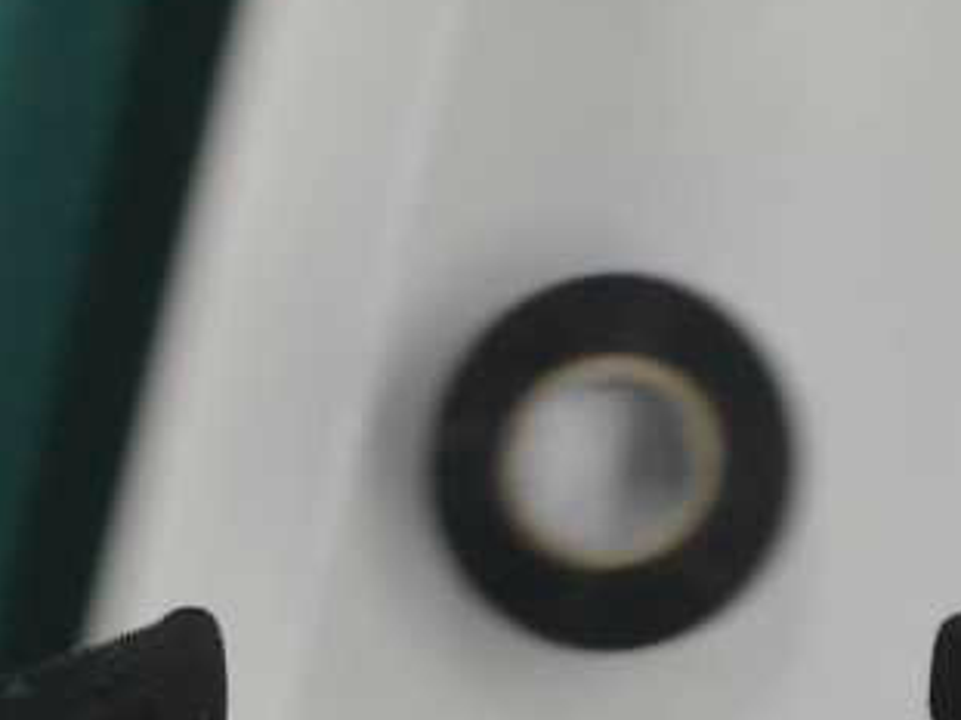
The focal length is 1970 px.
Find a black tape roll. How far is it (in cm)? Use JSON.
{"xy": [641, 322], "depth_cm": 34.1}
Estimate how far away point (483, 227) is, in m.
0.368
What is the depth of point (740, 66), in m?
0.362
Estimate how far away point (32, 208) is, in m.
0.384
